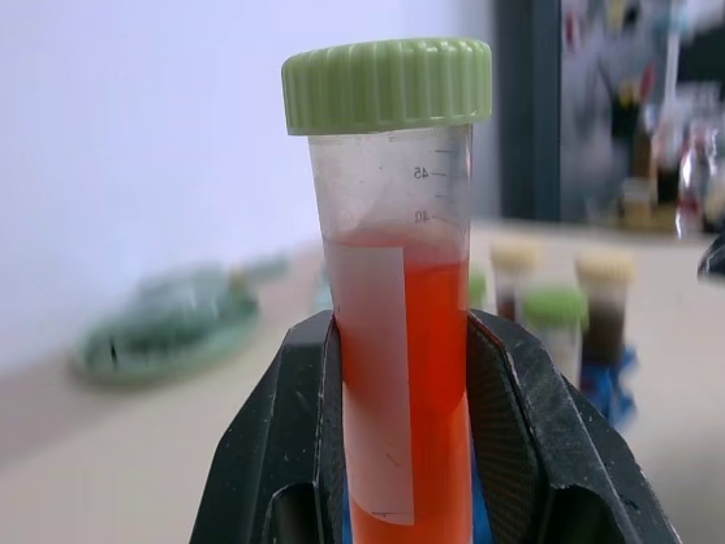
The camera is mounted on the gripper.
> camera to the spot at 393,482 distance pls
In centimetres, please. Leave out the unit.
10
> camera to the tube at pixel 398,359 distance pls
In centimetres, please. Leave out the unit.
9
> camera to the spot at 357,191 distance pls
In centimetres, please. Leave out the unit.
8
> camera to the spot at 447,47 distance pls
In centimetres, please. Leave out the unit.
7
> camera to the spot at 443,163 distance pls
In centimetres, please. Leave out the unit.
8
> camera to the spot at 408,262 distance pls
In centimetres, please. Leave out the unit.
8
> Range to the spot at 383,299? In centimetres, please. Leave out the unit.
8
